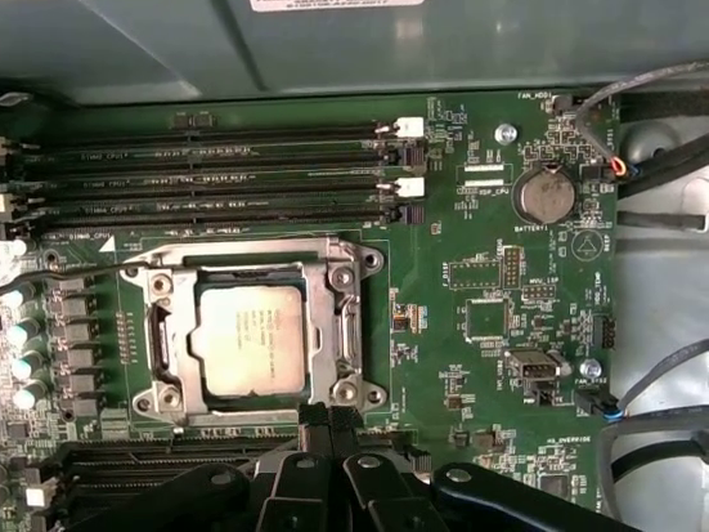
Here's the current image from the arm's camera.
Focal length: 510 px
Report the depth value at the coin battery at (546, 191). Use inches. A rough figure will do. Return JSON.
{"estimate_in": 7}

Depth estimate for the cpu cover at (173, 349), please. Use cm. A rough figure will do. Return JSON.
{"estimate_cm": 20}

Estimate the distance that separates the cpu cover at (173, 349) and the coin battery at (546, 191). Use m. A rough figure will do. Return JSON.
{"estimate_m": 0.15}

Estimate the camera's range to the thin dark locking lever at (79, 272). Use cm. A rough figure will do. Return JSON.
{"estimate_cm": 19}

